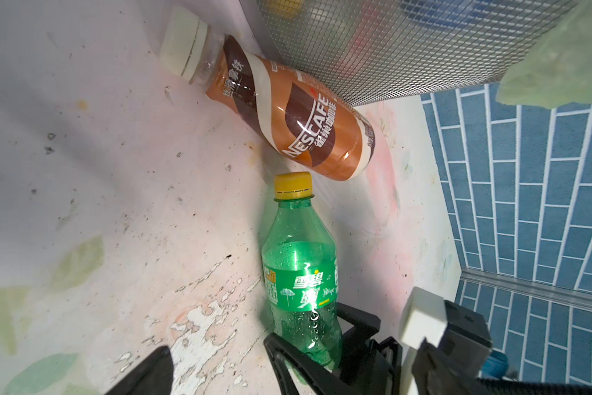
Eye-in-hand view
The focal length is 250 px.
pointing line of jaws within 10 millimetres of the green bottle No.
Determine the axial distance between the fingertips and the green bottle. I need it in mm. Only counting the approach direction, the green bottle is forward of the fingertip plane by 89 millimetres.
